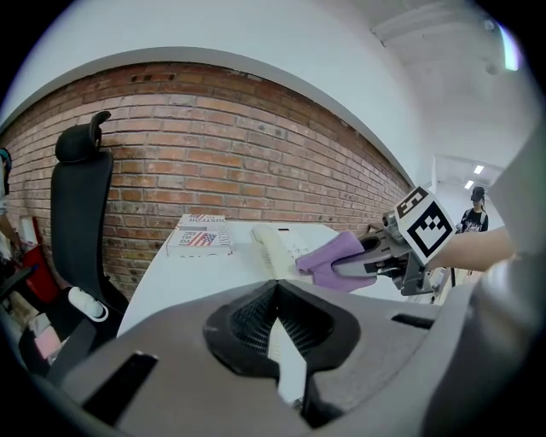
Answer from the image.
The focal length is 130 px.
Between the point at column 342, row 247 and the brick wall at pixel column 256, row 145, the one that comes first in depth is the point at column 342, row 247.
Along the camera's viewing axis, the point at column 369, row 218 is 1143 mm out.
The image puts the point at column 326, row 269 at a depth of 218 mm.
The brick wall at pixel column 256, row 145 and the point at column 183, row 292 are 590 mm apart.
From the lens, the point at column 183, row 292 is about 190 mm away.
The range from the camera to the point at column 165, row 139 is 381 mm.
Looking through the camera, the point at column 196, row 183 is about 488 mm away.
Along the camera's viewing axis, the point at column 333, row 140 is 694 mm out.
